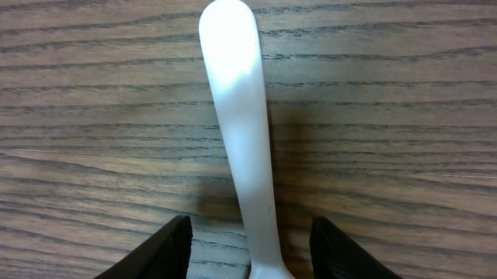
What is the up/down distance the TCP must travel in the tool frame to align with the white spoon? Roughly is fine.
Answer:
0.07 m up
How far ahead along the tool axis is the white spoon from the TCP? Roughly is fine.
Answer:
Around 0.03 m
